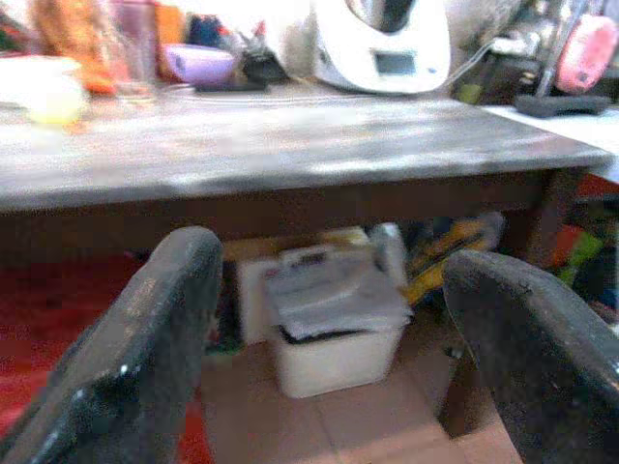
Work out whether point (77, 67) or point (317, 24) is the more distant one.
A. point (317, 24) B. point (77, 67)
A. point (317, 24)
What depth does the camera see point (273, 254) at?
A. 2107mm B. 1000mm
B. 1000mm
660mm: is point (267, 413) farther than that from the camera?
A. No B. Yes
B. Yes
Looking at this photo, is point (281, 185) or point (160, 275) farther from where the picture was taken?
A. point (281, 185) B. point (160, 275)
A. point (281, 185)
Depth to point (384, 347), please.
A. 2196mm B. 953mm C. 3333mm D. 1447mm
B. 953mm
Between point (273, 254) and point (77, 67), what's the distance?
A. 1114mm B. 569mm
B. 569mm
